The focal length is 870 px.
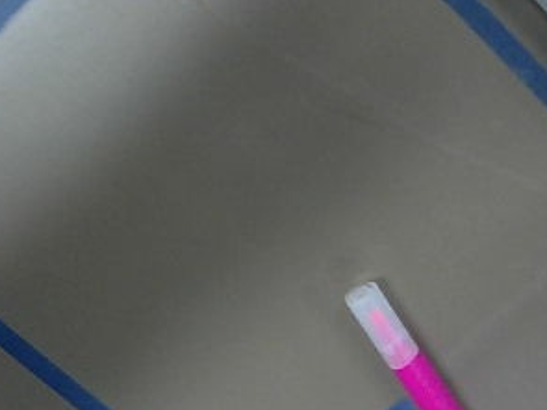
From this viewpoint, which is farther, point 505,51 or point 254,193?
point 254,193

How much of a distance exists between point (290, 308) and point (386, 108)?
0.344 ft

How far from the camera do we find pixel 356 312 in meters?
0.401

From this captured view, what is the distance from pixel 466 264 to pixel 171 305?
13.7 centimetres

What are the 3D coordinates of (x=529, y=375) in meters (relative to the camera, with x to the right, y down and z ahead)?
(0.121, 0.081, 0.418)

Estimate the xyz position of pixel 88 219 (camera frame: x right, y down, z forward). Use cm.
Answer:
(-8.4, 0.6, 39.4)

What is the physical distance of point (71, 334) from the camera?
415 mm

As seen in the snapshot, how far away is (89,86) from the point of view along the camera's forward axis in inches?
14.64

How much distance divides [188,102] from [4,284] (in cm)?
12.3

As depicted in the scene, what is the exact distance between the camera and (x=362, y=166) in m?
0.383

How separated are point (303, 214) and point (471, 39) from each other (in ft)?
0.350

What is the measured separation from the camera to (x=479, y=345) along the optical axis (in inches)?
16.27

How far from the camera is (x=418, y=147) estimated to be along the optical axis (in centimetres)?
37.9

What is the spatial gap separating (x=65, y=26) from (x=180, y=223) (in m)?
0.100

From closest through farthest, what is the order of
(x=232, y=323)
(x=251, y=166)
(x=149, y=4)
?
(x=149, y=4) → (x=251, y=166) → (x=232, y=323)

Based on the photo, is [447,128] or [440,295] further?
[440,295]

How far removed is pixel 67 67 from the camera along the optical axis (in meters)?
0.369

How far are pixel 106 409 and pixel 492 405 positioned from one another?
0.185 meters

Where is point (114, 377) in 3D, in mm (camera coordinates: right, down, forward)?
(-76, 82, 423)

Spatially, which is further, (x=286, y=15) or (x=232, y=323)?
(x=232, y=323)

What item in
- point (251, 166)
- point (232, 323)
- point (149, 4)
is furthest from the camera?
point (232, 323)

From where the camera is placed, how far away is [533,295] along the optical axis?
15.90 inches

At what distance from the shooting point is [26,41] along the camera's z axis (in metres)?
0.365
